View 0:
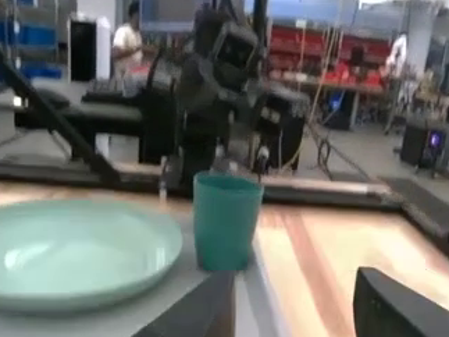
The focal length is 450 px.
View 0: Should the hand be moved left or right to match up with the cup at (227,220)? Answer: left
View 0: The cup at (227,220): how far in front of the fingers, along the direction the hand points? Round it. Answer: approximately 36 centimetres
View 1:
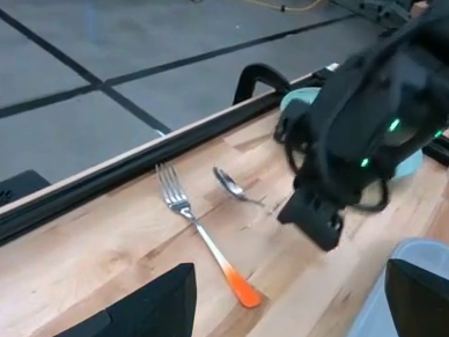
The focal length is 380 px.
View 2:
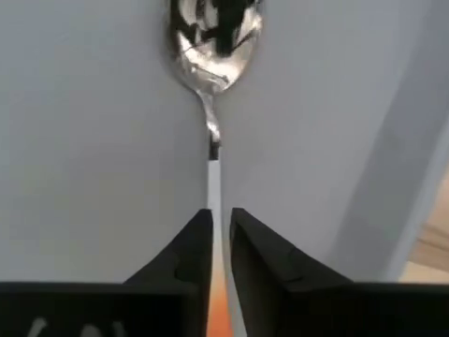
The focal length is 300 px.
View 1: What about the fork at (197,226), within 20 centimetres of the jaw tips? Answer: no
